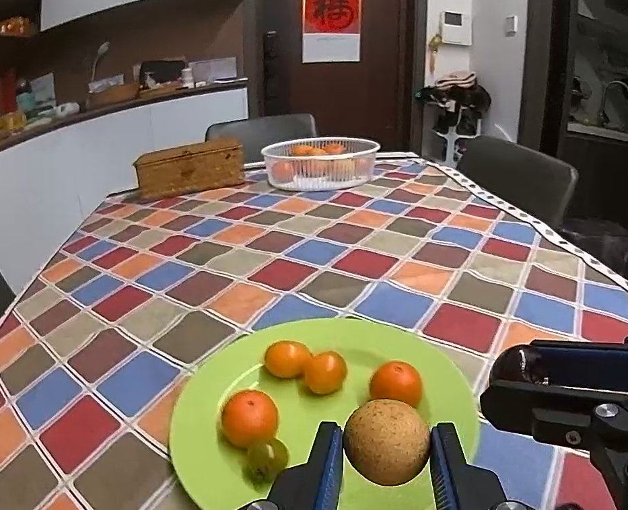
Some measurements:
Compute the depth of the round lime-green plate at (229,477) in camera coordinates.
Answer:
23.0 centimetres.
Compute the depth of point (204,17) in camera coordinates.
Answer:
184.1 centimetres.
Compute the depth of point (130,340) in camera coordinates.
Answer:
40.4 centimetres.
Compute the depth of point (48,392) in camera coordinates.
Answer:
33.4 centimetres.
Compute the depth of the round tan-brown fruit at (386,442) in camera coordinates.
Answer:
10.3 centimetres.
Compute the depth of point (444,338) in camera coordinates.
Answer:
36.4 centimetres.
